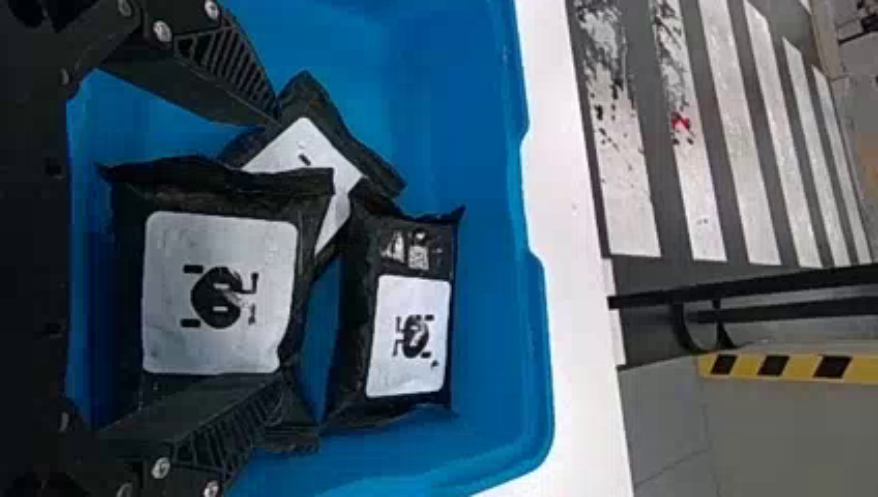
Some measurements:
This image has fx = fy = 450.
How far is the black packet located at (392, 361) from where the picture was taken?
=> 25.1 cm
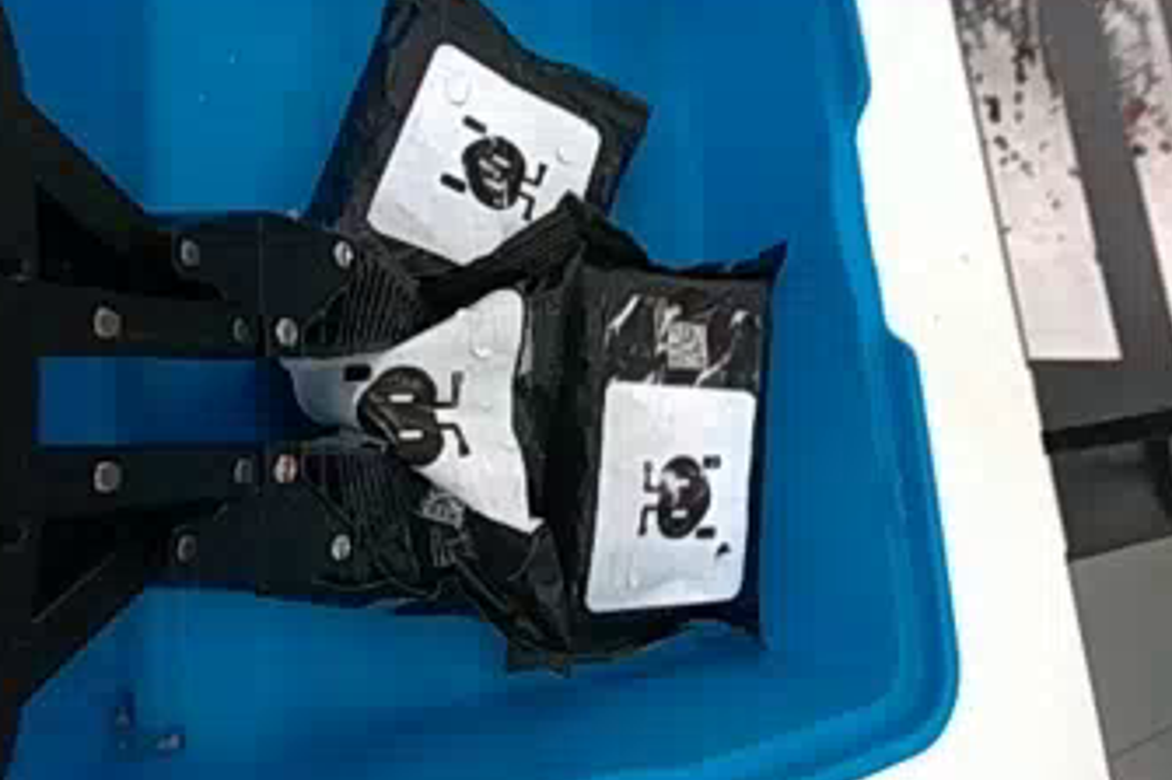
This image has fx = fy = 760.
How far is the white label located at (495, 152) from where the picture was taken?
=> 22.2 cm
